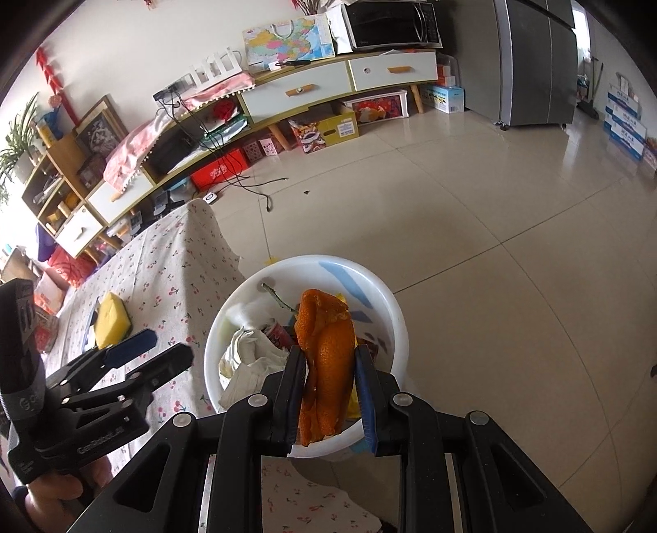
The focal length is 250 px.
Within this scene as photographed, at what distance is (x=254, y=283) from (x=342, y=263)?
0.309 feet

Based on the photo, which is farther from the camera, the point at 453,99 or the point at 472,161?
the point at 453,99

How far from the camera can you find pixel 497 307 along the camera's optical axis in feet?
1.56

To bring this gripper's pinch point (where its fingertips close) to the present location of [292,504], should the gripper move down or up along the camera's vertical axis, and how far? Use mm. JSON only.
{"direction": "down", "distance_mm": 218}

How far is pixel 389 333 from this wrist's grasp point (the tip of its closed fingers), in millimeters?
92

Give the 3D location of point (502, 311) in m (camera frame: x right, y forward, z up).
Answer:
(0.383, 0.466, -0.051)

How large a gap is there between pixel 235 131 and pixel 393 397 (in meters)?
1.12

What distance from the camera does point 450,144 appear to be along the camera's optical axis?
2.779 feet

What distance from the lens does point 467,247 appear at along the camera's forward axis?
575 mm

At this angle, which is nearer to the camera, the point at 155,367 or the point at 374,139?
the point at 155,367

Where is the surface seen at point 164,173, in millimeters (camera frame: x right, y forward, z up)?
(-794, 931, 553)

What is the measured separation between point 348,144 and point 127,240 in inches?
50.54

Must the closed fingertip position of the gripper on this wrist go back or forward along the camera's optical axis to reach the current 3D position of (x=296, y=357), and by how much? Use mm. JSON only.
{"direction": "back", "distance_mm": 23}

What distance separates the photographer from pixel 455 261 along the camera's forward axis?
563 millimetres

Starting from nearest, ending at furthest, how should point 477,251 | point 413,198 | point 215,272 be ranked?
point 215,272, point 477,251, point 413,198

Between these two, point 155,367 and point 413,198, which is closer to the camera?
point 155,367

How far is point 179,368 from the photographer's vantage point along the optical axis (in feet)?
0.46

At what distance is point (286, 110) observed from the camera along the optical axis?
0.88 metres

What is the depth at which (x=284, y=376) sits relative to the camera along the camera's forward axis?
0.09 m

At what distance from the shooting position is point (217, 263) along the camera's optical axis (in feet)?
1.35

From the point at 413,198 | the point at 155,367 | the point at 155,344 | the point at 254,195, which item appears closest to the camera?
the point at 155,367

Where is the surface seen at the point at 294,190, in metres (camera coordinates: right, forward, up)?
(-0.129, 0.869, 0.357)

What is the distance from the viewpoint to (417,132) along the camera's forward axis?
3.108 ft

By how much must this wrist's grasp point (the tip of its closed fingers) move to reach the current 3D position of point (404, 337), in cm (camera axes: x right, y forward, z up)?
(5.6, 5.7, -0.1)

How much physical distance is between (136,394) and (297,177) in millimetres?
958

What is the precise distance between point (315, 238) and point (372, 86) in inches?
32.96

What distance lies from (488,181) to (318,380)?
35.35 inches
